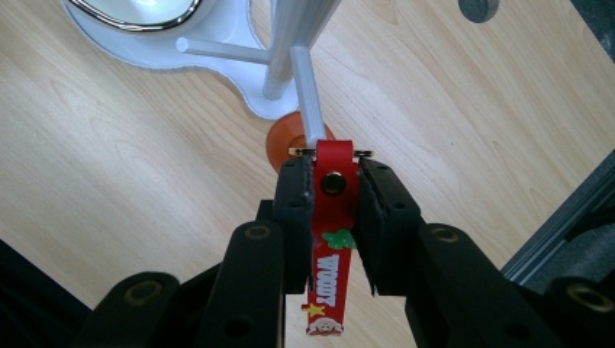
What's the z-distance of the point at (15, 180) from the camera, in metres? approx. 0.291 metres
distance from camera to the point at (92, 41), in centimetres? approx. 27.8 centimetres
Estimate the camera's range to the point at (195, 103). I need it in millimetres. approx. 307 millimetres
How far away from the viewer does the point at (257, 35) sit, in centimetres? approx. 30.4 centimetres
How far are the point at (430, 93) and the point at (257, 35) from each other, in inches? approx. 7.5 inches
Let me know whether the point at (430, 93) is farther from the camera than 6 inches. yep
